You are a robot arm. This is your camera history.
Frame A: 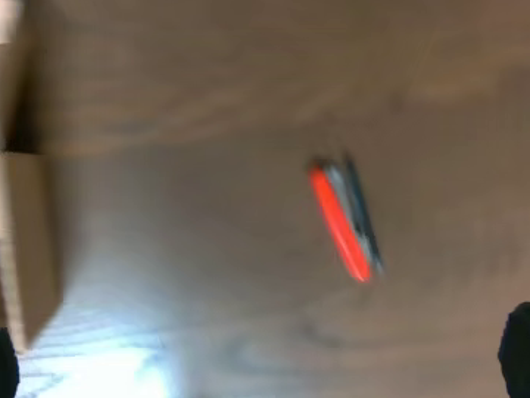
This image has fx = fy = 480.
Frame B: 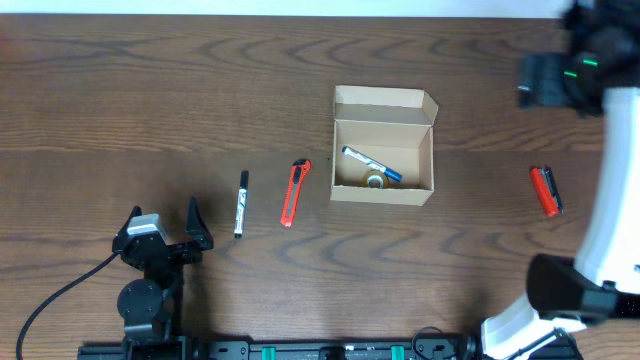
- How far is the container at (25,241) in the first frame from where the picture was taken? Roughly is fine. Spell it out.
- thirty-four centimetres
